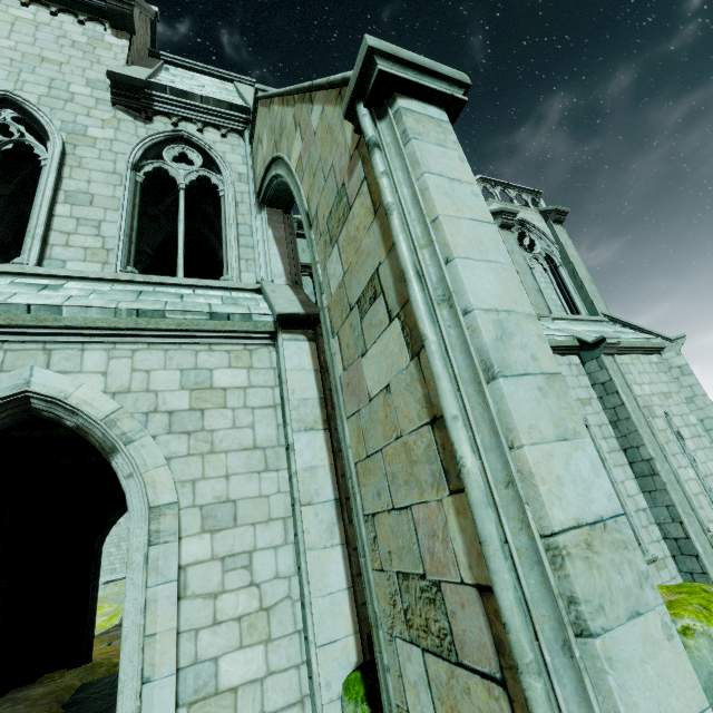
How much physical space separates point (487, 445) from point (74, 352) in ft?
18.4

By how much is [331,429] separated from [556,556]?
13.7 feet

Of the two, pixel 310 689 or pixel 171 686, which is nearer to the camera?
pixel 171 686

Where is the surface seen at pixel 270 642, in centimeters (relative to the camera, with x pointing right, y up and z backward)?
(-105, -348, -434)

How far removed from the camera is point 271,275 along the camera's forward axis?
7289 mm

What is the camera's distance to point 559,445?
1.73 metres

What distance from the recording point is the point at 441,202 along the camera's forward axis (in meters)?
2.29

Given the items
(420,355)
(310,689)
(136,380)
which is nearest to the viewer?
(420,355)

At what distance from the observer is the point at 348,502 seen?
241 inches

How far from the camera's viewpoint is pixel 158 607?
13.3ft

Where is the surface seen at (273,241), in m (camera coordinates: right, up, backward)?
(-1.78, 2.47, -7.65)

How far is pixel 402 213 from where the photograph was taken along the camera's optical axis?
2406 millimetres

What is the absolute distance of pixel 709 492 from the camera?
9320 millimetres

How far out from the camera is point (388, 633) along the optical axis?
2.59m

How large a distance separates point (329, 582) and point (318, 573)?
184 mm

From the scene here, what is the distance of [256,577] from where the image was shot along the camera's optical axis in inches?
181

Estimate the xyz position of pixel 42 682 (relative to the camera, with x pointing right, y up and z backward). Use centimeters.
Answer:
(-895, -930, -1017)

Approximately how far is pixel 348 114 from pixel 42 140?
30.5 ft

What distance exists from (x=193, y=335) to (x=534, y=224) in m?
13.4

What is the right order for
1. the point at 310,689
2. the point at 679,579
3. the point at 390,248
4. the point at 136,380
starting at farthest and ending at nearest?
the point at 679,579
the point at 136,380
the point at 310,689
the point at 390,248

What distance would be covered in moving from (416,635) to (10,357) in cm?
575

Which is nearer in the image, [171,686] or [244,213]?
[171,686]
